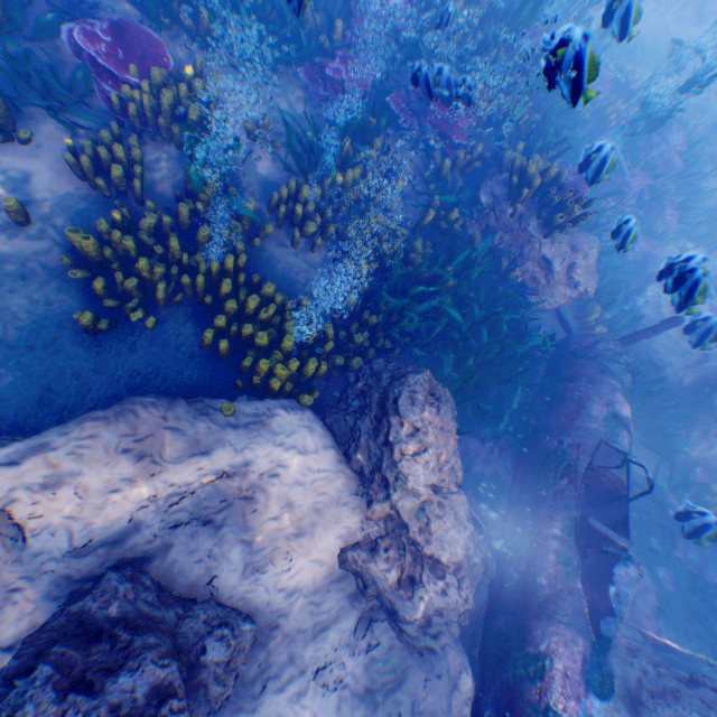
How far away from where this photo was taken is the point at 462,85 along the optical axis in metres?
5.26

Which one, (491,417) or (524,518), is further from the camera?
(491,417)

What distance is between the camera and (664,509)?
6.23m

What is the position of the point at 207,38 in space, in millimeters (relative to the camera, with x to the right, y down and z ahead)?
(-2624, -5569, 6242)

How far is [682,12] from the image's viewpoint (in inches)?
653

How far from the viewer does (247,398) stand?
4.31 metres

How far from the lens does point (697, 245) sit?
1182 centimetres

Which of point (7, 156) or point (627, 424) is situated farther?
point (627, 424)

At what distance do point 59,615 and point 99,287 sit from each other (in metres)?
3.13

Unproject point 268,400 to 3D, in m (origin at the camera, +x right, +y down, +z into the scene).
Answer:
(-1.08, 0.50, 4.29)

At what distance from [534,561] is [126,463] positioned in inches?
175

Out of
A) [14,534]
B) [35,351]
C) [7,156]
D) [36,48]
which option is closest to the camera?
[14,534]

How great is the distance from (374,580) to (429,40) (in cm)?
957

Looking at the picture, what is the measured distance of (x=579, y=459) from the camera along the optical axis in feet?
16.0

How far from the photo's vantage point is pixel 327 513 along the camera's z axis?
393 cm

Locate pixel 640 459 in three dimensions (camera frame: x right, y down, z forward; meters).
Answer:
(5.94, 2.14, 7.56)

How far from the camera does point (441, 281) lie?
20.0 feet

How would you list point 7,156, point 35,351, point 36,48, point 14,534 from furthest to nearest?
1. point 36,48
2. point 7,156
3. point 35,351
4. point 14,534

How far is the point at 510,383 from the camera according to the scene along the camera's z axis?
19.9 ft

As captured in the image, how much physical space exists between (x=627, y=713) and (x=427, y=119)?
8997mm

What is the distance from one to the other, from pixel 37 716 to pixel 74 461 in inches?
64.1

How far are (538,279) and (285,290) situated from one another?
5.14 m
